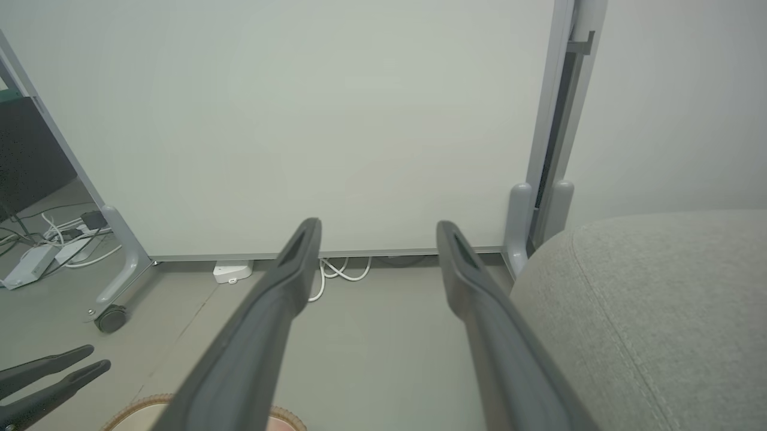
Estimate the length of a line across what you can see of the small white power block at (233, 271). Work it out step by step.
True span ≈ 10.1 cm
Edges: (212, 272), (251, 271)
Apparent span = sqrt((251 - 212)^2 + (272 - 271)^2) = 39 px
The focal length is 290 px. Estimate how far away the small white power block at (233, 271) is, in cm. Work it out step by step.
Depth = focal length * true span / apparent span = 290 * 10.1 / 39 = 75.1 cm
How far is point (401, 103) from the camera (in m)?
0.51
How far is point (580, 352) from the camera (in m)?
0.22
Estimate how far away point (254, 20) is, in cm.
45.6
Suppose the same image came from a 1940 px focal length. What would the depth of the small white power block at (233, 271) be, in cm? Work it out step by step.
Depth = focal length * true span / apparent span = 1940 * 10.1 / 39 = 502.4 cm
